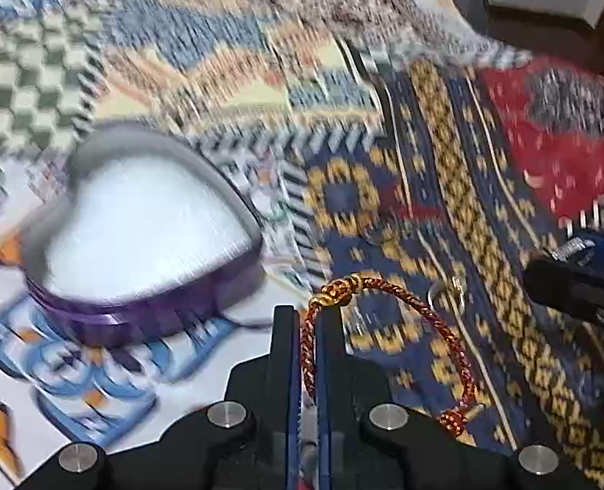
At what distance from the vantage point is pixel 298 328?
0.116 metres

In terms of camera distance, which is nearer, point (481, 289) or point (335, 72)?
point (481, 289)

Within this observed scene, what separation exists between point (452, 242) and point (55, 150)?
227 mm

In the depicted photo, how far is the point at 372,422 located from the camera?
0.081 metres

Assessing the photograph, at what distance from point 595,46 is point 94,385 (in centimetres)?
237.7

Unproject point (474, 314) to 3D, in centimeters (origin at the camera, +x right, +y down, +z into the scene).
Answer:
(8.6, 3.6, 22.8)

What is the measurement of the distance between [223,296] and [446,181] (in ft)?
0.506

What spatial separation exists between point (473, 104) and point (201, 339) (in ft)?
0.765

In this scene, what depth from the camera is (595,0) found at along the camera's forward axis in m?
1.721

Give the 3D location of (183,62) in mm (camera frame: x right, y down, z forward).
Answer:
(-73, -110, 271)

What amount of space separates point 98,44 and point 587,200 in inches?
12.42

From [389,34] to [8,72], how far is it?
0.408m

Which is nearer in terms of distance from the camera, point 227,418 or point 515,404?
point 227,418

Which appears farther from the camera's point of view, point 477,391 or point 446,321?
point 446,321

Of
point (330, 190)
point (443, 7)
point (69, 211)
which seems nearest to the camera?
point (69, 211)

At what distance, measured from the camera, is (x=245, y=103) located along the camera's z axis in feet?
0.852

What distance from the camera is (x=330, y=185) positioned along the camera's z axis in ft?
0.851

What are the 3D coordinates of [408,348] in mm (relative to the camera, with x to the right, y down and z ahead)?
(47, 47, 209)

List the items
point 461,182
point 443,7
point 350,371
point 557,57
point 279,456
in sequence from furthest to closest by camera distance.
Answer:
point 557,57 > point 443,7 > point 461,182 > point 350,371 > point 279,456

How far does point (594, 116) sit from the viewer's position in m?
0.292

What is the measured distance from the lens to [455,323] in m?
0.222

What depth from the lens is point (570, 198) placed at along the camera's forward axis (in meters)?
0.263

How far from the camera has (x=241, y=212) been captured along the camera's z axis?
206 millimetres
